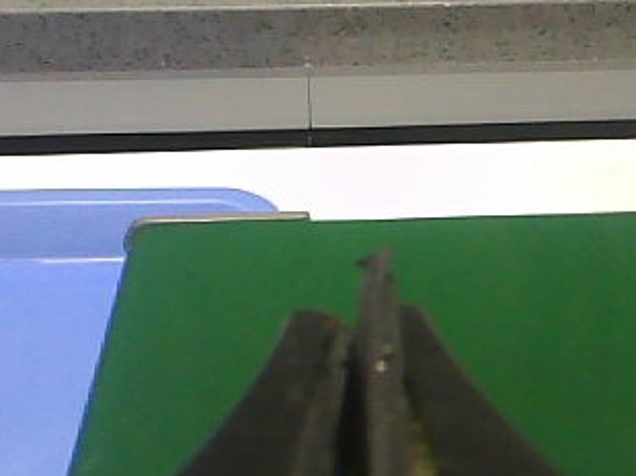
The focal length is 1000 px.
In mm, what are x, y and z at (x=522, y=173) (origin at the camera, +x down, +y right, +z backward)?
(-38, 121, -590)

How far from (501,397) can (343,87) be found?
28.7 cm

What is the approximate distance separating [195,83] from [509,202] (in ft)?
0.65

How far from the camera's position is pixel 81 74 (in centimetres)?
59.2

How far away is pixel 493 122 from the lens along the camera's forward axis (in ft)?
2.01

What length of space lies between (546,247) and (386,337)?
0.33 m

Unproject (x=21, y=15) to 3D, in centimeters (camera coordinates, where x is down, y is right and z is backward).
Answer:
(-12.6, -16.7, -56.6)

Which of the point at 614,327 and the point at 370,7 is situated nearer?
the point at 614,327

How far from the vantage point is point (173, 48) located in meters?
0.58

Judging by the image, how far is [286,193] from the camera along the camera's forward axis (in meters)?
0.58

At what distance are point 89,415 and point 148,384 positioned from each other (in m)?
0.02

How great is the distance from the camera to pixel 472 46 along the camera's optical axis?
22.83 inches

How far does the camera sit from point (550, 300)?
397 millimetres

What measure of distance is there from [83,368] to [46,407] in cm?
2.5

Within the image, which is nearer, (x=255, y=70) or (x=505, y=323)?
(x=505, y=323)

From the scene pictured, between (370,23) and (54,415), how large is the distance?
274mm

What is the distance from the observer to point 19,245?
52.9cm

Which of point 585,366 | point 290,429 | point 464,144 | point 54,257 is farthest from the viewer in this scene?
point 464,144

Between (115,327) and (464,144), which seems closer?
(115,327)

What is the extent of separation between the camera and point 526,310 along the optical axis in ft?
1.29

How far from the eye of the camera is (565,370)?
366mm

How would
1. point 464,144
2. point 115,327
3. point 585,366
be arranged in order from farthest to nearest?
point 464,144, point 115,327, point 585,366

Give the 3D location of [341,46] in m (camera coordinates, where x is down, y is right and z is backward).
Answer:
(-0.112, 0.014, -0.580)
